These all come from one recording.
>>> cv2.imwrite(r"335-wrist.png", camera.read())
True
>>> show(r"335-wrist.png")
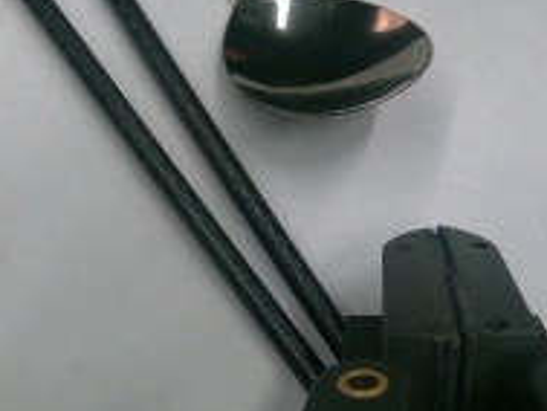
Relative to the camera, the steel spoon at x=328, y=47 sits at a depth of 123 mm.
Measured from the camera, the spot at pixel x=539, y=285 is 113 mm away.
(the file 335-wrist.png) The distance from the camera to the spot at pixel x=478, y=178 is 125 mm.
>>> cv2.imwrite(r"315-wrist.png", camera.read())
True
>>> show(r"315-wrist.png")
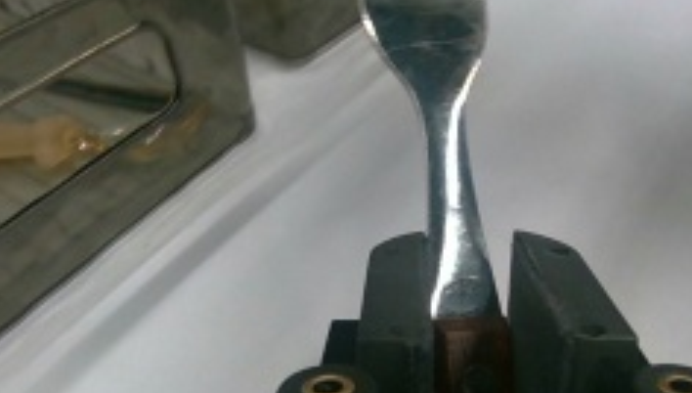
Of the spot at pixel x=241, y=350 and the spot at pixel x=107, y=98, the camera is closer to the spot at pixel x=241, y=350.
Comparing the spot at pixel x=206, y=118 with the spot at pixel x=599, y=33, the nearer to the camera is the spot at pixel x=206, y=118.
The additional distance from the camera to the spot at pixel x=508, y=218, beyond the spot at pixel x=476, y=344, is 127 mm.
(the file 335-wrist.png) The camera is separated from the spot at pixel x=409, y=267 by 88 mm.
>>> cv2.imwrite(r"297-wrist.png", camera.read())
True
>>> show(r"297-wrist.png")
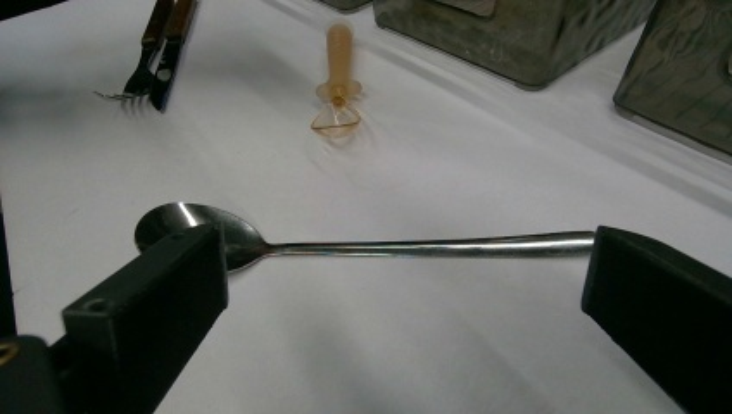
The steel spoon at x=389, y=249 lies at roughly 156 mm from the camera.
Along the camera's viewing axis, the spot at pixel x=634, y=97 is 183 mm out.
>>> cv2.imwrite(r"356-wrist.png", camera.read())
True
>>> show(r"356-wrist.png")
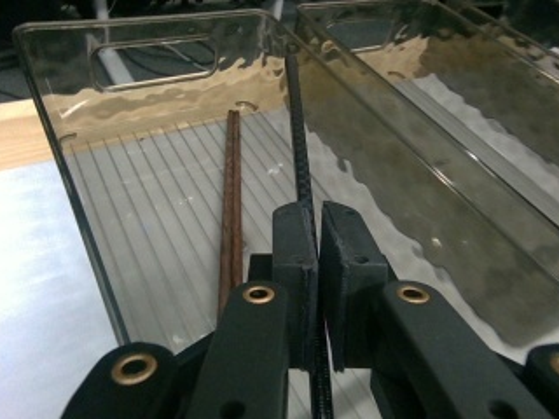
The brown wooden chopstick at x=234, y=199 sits 242 mm from the camera.
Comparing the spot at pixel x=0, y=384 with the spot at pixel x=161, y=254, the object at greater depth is the spot at pixel x=161, y=254.
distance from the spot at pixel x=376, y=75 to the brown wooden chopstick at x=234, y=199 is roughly 116 mm
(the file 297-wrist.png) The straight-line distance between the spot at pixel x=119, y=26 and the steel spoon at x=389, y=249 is 379 mm.
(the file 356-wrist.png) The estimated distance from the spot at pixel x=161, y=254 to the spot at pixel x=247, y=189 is 72 mm.
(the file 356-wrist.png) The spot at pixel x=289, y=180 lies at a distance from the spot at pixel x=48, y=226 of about 149 mm.
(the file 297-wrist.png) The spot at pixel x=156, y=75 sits 275 mm from the camera.
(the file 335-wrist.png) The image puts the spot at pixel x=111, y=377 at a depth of 105 mm.
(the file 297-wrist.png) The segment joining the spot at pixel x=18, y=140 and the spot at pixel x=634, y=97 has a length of 375 mm.
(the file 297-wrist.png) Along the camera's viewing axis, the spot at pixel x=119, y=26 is 364 mm out.
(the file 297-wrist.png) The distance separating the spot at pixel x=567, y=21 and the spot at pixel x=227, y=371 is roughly 222 mm.
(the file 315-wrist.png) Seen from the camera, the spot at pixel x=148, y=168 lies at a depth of 215 mm.
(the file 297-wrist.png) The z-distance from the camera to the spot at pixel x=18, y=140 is 253 mm.
